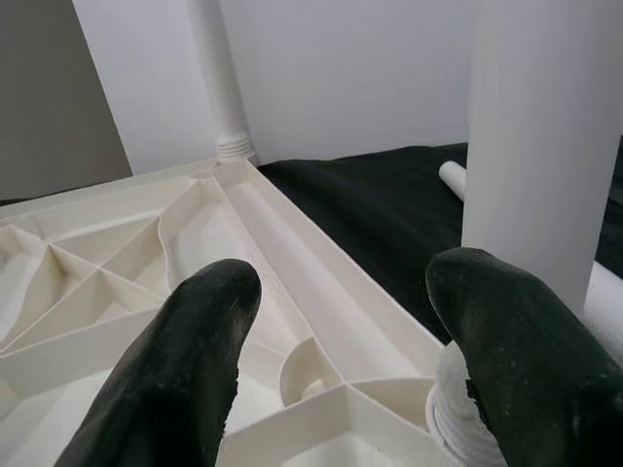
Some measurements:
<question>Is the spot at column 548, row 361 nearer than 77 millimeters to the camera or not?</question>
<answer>yes</answer>
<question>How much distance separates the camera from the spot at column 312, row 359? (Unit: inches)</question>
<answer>7.9 inches</answer>
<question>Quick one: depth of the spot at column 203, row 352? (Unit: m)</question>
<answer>0.064 meters</answer>
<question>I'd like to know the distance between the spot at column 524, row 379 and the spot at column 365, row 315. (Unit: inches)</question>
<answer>7.5 inches</answer>
